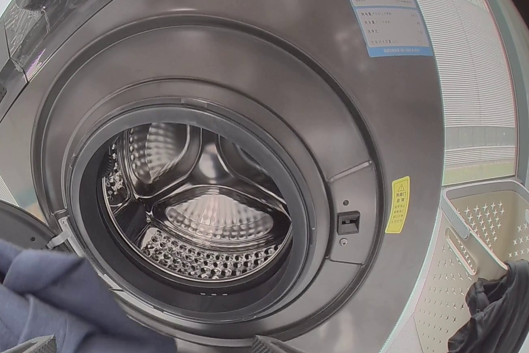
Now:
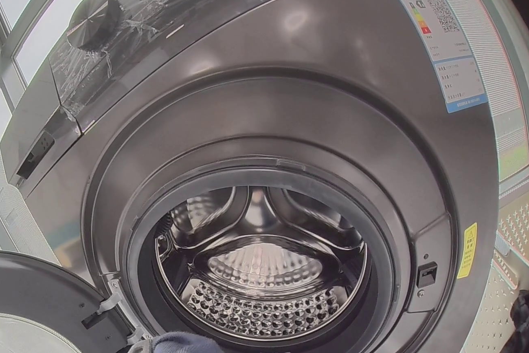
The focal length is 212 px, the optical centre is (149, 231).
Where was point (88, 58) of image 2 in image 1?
[31, 16]
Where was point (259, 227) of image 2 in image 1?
[212, 179]
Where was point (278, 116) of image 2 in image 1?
[186, 59]
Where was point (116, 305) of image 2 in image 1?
[65, 241]
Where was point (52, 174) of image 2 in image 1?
[6, 120]
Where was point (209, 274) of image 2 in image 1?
[165, 222]
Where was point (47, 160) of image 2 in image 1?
[1, 108]
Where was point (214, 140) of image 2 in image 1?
[133, 82]
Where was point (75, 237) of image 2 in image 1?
[29, 179]
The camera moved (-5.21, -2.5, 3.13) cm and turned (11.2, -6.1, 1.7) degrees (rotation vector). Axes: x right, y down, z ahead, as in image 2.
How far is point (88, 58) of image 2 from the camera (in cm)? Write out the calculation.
Same point in image 1: (31, 16)
Lens distortion: too large to triangulate
Depth by eye ≈ 16.0 cm
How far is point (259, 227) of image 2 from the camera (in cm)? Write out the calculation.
Same point in image 1: (212, 179)
Lens distortion: too large to triangulate
Depth by eye ≈ 44.8 cm
